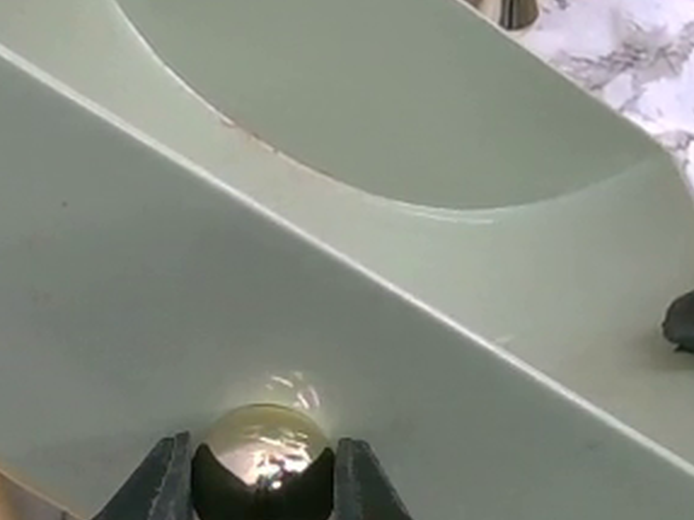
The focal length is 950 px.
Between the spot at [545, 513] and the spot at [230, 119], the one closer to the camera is the spot at [545, 513].
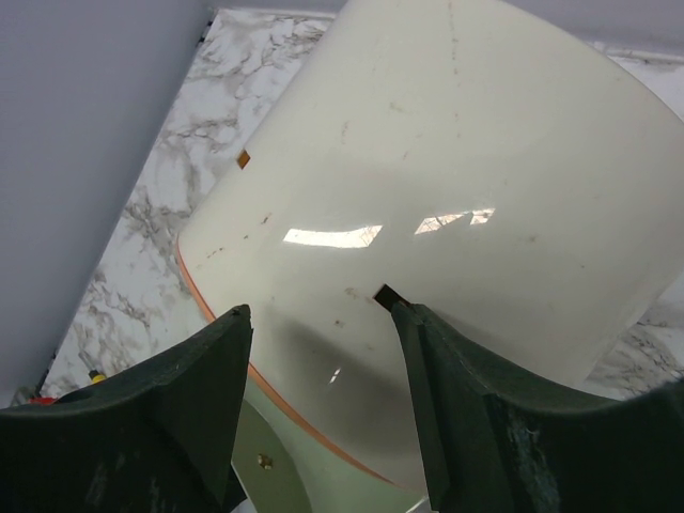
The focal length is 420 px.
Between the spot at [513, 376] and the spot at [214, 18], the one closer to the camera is the spot at [513, 376].
